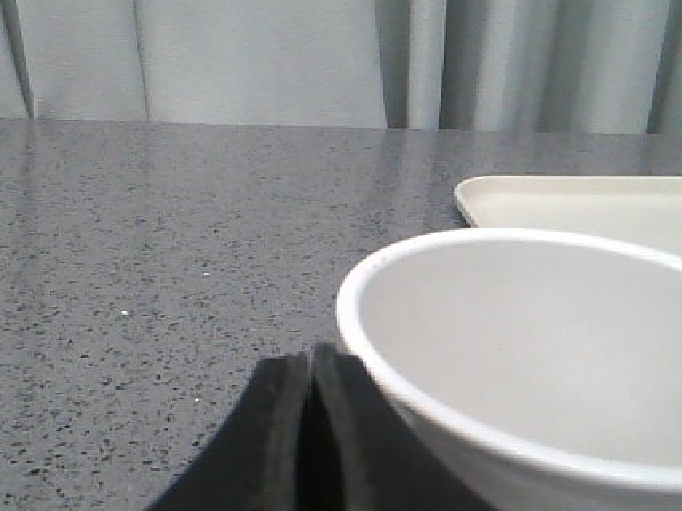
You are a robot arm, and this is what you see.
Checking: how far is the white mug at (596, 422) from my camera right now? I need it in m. 0.188 m.
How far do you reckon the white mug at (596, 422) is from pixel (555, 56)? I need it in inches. Best guess: 20.1 in.
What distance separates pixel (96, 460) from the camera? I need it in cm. It's 24.0 cm away.
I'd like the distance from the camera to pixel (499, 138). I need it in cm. Somewhere near 61.1 cm.
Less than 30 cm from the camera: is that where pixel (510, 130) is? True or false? false
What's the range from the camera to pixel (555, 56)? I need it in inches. I'd estimate 25.4 in.
